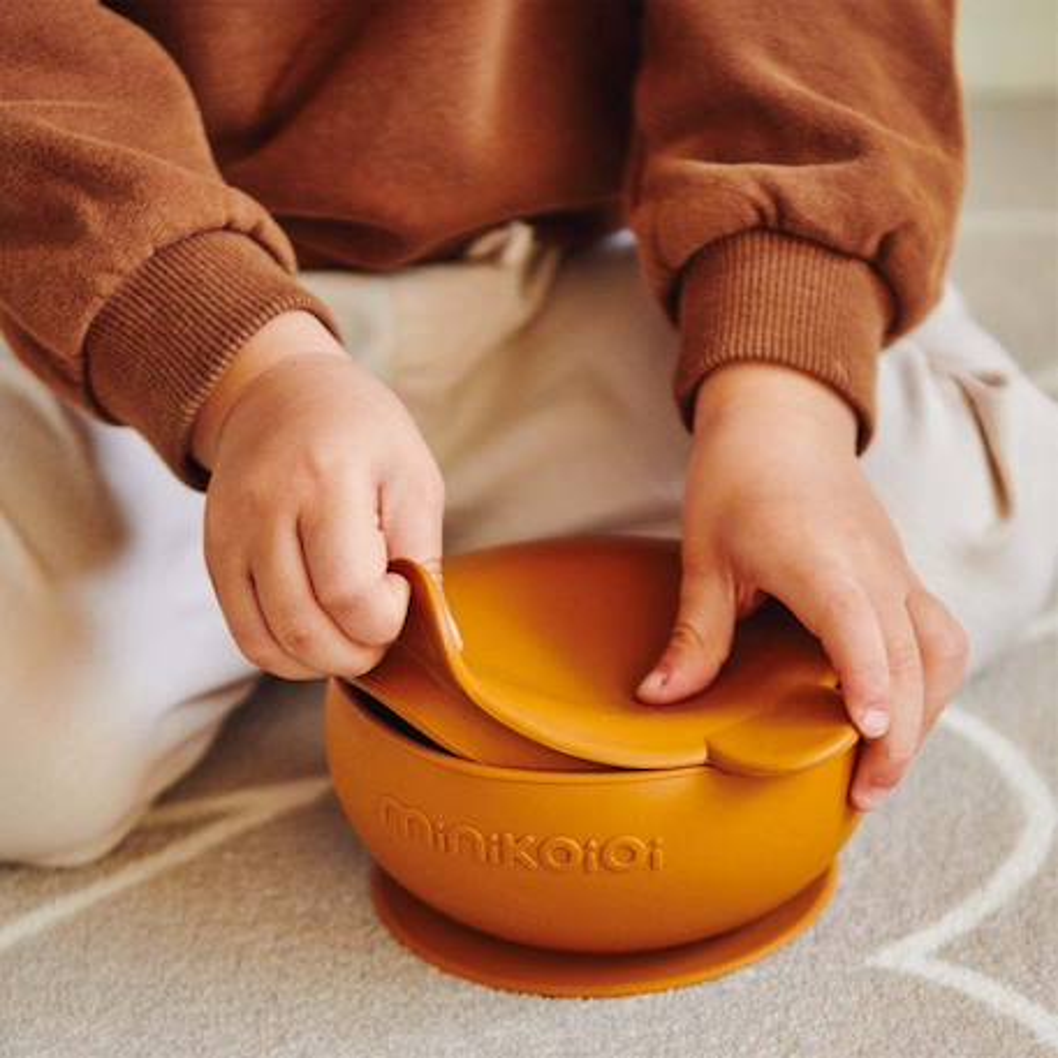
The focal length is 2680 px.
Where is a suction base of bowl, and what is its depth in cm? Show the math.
Location: (589, 966)
Endpoints: (403, 943), (816, 920)
Span in pixels = √((816 - 403)² + (943 - 920)²) = 414 px
Real span ≈ 9.5 cm
Distance = focal length · real span / span in pixels = 2680 · 9.5 / 414 = 61.5 cm
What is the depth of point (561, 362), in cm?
76.8
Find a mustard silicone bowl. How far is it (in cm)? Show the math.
Location: (586, 857)
Endpoints: (359, 834), (832, 890)
Span in pixels = √((832 - 359)² + (890 - 834)²) = 476 px
Real span ≈ 10.6 cm
Distance = focal length · real span / span in pixels = 2680 · 10.6 / 476 = 59.7 cm
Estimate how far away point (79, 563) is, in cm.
69.0
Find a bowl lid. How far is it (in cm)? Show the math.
Location: (591, 658)
Endpoints: (401, 635), (841, 709)
Span in pixels = √((841 - 401)² + (709 - 635)²) = 446 px
Real span ≈ 10.1 cm
Distance = focal length · real span / span in pixels = 2680 · 10.1 / 446 = 60.7 cm
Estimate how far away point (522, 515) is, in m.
0.754
